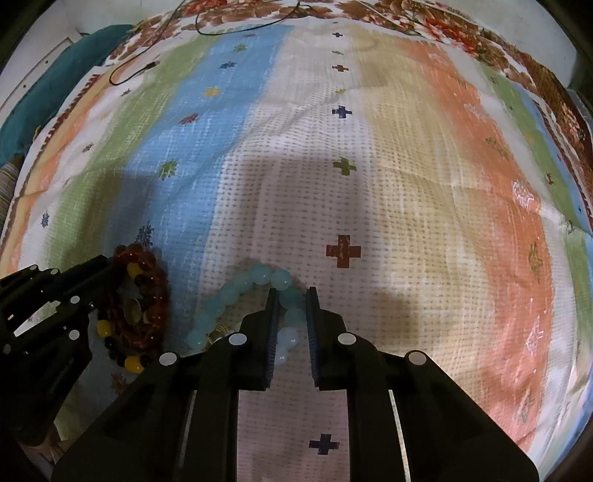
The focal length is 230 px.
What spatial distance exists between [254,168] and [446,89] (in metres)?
0.269

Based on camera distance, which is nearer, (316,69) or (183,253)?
(183,253)

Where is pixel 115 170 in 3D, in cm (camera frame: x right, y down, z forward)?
(-17.7, -7.0, 16.3)

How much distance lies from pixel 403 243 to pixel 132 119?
1.019 feet

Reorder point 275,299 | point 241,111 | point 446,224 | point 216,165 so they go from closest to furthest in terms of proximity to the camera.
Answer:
point 275,299 < point 446,224 < point 216,165 < point 241,111

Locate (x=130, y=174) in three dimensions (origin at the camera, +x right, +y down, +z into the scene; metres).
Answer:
(-0.151, -0.062, 0.160)

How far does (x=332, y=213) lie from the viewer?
0.135 m

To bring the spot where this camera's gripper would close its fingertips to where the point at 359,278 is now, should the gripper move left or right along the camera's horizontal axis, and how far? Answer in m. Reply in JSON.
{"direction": "right", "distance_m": 0.034}

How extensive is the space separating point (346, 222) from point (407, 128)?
10.9 cm

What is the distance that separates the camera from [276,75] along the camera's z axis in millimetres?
201

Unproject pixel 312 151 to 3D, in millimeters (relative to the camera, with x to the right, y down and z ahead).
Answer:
(11, -64, 151)

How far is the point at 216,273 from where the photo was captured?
0.127 metres

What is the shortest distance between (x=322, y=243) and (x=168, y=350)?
11.6cm

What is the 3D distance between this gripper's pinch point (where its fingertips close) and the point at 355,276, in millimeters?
37

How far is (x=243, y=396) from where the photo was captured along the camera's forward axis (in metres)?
0.102

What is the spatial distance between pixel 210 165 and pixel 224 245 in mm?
66

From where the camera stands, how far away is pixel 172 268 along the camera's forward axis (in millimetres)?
130

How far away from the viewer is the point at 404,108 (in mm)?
167

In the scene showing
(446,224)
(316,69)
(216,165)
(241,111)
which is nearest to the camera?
(446,224)

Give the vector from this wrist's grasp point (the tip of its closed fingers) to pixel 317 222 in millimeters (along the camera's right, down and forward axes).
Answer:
(11, -48, 4)

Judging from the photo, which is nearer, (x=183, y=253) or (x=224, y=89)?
(x=183, y=253)

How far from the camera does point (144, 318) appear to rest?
0.380 feet

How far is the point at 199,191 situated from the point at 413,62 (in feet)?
1.075

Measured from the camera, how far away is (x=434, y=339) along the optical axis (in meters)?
0.107

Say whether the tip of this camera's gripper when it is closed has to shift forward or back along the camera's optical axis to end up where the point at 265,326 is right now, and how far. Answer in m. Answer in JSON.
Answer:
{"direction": "back", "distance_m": 0.041}

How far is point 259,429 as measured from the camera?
9.5cm
